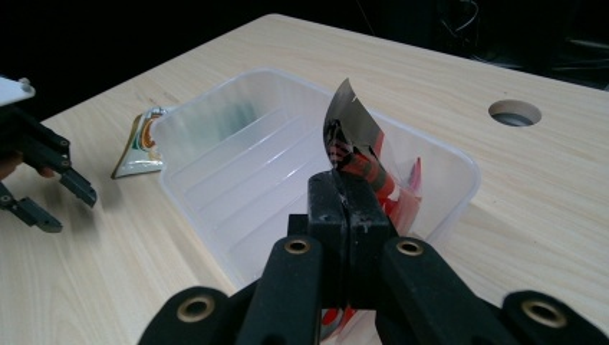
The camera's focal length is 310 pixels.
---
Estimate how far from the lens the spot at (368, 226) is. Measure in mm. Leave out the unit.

77

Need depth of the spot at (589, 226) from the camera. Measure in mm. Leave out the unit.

238

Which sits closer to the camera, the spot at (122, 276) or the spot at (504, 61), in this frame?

spot at (122, 276)

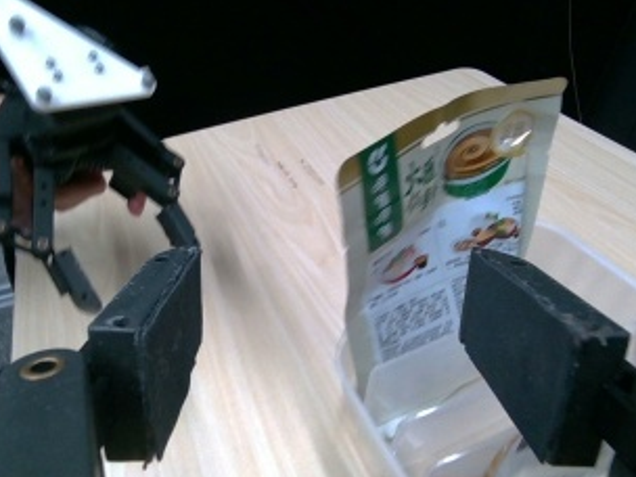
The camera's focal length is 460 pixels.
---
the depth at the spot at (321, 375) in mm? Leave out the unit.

298

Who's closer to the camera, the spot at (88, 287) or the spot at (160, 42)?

spot at (88, 287)

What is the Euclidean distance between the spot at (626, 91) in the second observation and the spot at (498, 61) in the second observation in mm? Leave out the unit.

344

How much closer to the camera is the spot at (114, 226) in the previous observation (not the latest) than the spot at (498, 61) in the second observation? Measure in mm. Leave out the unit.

916

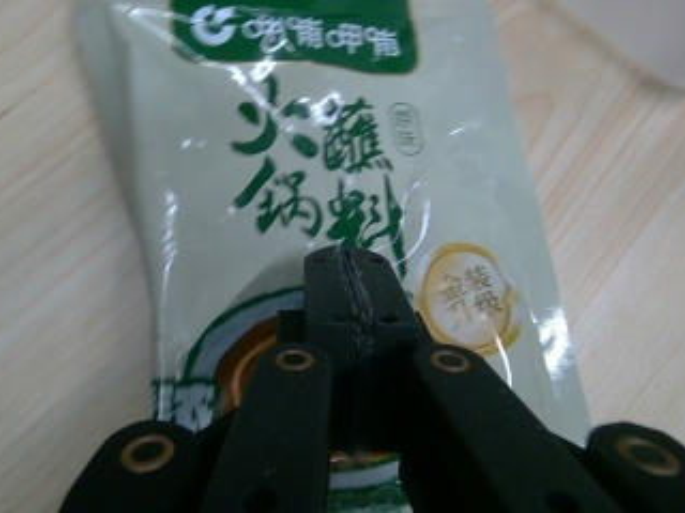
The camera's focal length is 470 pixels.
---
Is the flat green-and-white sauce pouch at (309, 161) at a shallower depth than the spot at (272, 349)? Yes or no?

No

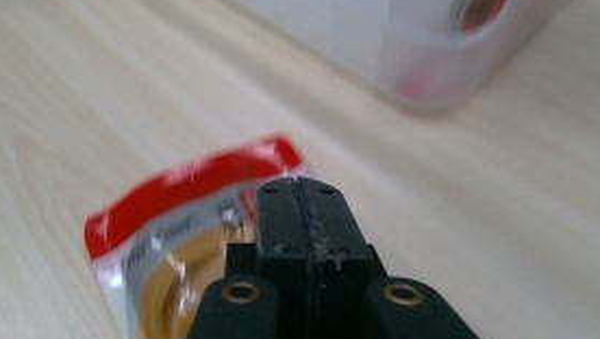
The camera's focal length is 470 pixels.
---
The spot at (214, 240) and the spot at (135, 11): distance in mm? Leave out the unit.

163

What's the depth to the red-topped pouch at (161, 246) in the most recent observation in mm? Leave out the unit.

169

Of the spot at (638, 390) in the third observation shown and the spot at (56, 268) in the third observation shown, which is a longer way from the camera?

spot at (638, 390) in the third observation shown

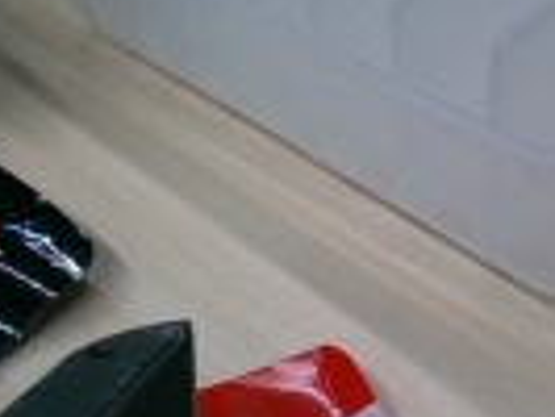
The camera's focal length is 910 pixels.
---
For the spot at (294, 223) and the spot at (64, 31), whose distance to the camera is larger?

spot at (64, 31)

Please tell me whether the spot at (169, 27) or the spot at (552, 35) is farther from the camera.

spot at (169, 27)

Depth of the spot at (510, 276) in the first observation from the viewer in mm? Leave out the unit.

221

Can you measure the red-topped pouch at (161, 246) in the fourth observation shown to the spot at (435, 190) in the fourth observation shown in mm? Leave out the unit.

110

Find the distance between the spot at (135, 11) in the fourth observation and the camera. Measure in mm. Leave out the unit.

265

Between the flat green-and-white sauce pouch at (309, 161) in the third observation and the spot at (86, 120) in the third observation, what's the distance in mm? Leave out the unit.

65

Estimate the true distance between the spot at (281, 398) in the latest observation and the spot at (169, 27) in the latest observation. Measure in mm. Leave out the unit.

117

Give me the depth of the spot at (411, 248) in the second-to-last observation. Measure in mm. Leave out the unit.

184

